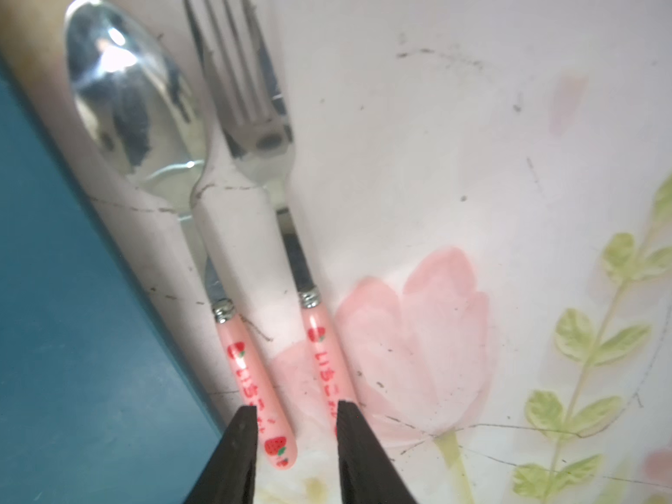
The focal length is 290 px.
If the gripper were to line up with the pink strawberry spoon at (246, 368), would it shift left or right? left
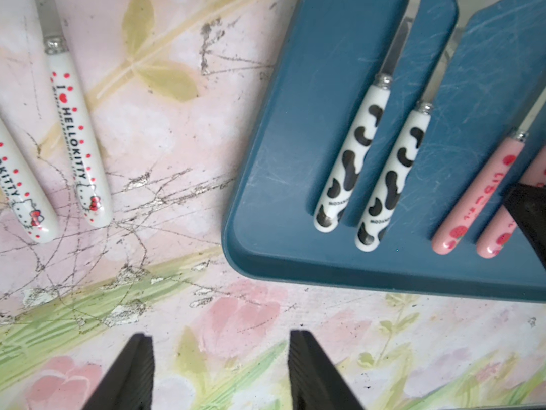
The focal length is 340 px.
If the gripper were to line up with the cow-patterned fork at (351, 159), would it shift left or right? right
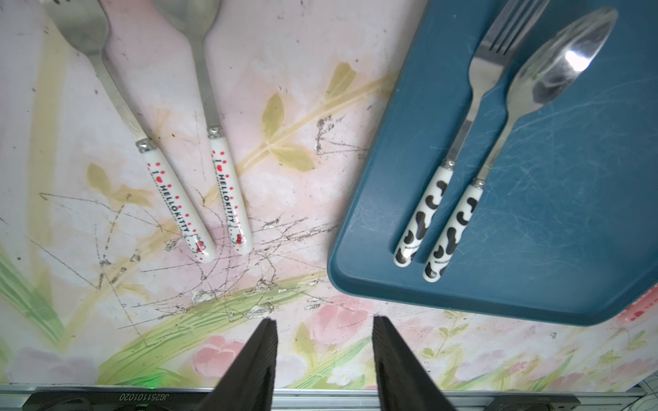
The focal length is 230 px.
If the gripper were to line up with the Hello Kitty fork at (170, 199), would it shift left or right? left
